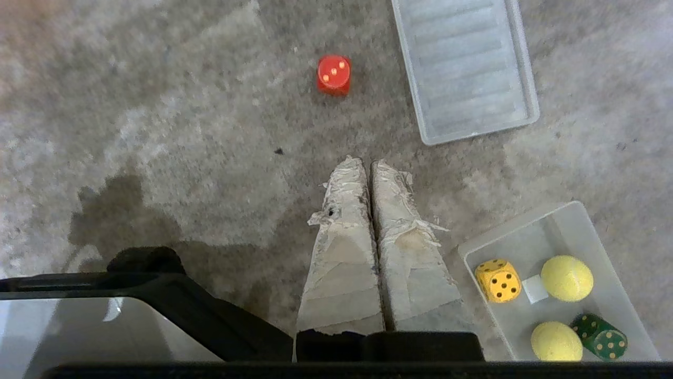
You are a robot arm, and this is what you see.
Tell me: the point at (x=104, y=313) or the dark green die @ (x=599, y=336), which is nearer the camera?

the point at (x=104, y=313)

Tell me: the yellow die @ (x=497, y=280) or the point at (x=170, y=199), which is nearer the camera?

the yellow die @ (x=497, y=280)

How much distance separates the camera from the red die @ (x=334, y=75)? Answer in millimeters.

489 mm

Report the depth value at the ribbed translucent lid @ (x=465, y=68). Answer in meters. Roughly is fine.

0.52 m

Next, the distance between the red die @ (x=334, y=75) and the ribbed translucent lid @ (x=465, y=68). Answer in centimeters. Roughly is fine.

21 cm

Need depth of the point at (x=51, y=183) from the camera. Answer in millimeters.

584 mm

